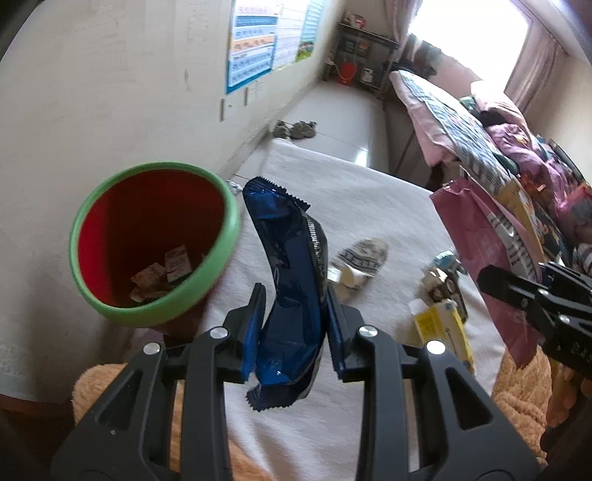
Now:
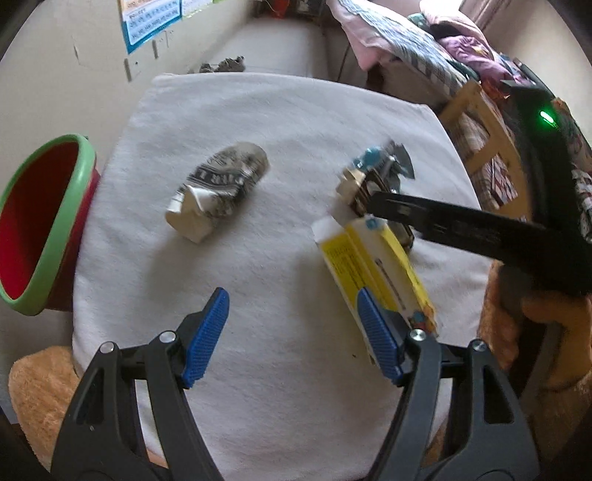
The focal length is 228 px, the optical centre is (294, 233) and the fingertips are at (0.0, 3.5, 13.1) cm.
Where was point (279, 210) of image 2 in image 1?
[387, 290]
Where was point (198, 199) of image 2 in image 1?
[355, 276]
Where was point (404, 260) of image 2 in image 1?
[463, 331]
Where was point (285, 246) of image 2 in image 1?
[389, 315]
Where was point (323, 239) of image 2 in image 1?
[417, 313]
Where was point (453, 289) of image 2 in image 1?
[481, 355]
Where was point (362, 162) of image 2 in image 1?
[440, 262]
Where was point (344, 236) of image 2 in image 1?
[428, 312]
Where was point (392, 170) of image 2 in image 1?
[455, 269]
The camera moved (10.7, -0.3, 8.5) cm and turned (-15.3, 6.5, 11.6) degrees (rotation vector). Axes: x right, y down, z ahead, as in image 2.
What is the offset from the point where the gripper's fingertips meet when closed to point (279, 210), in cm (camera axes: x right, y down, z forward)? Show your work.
Match in image 1: (387, 290)
Lens distortion: too large to triangulate
Depth ≈ 21.0 cm
Right of the camera = (x − centre x) × depth / focal length = (279 − 294) × 21.0 / 228 = -1.4 cm
Down from the camera = (y − centre y) × depth / focal length = (210 − 233) × 21.0 / 228 = -2.1 cm
Offset = (right, down, depth) − fingertips = (-1.4, -2.1, 21.0) − (0.0, 3.5, 13.1) = (-1.4, -5.6, 7.9) cm
Between the fingers? no
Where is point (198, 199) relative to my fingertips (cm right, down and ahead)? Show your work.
Match in image 1: (355, 276)
Lens distortion: small
Without the rotation = (355, 276) rotated by (15.3, -6.5, -11.6) degrees = (329, 204)
Shift in x = 329 − 198 = 131 px
Pixels from centre = 329 − 294 = 35 px
Depth = (focal length × move right − pixels from centre × move ahead) / shift = (228 × 10.7 − 35 × 8.5) / 131 = (2439.6 − 297.5) / 131 = 2142.1 / 131 = 16.4 cm
Right of the camera ≈ -7.4 cm
Down from the camera ≈ -2.6 cm
Offset = (right, down, depth) − fingertips = (-7.4, -2.6, 16.4) − (0.0, 3.5, 13.1) = (-7.4, -6.1, 3.3) cm
Between the fingers? no
